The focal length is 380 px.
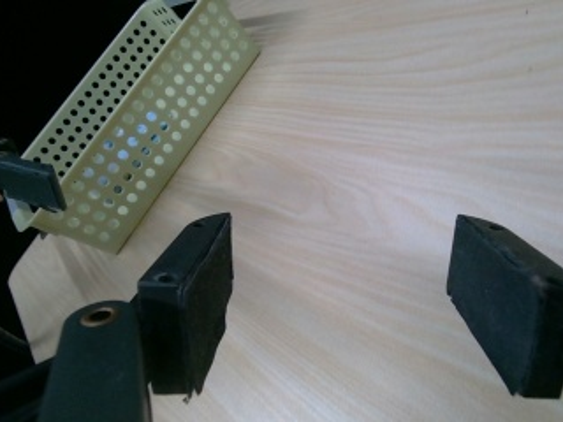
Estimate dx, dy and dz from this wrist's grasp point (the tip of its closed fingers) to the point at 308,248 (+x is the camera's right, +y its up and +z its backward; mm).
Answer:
(2, -15, -125)

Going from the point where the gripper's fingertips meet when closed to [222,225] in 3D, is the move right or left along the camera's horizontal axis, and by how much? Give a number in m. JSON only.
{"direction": "left", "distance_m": 0.029}

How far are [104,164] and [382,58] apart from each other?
25.7cm

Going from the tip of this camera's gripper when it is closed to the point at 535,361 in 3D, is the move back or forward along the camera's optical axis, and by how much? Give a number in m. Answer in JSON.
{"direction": "back", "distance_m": 0.046}

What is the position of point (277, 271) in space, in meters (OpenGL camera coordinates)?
(-0.002, -0.039, -0.245)

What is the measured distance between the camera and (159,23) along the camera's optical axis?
20.77 inches

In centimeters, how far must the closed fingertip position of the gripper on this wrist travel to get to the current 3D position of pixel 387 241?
10.1

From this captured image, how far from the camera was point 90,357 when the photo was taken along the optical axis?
0.057 m

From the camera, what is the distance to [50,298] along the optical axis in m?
0.442

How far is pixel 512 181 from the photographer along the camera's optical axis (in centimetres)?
17.5

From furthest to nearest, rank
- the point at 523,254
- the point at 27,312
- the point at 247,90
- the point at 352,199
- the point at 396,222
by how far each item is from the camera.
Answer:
the point at 27,312 → the point at 247,90 → the point at 352,199 → the point at 396,222 → the point at 523,254

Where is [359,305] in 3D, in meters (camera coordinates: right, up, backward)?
(0.041, -0.049, -0.196)

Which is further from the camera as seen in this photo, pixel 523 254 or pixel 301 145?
pixel 301 145

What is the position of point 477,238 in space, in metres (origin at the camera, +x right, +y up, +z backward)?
(0.045, -0.006, -0.085)

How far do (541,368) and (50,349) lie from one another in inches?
17.01

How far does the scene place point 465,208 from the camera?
18.4cm

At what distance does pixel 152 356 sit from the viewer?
6.9 centimetres

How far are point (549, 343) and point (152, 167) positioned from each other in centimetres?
37.0

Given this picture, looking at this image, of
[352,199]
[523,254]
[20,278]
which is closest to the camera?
[523,254]

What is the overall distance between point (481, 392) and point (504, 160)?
109mm

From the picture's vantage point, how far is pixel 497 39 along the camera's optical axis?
0.723 feet

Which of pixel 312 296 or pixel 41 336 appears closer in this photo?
pixel 312 296

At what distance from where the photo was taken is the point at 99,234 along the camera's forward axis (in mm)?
371

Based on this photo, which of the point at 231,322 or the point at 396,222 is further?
the point at 231,322

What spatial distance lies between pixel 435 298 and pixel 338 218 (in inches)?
3.10

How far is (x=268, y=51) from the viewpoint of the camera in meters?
0.404

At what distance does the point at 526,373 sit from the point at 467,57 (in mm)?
216
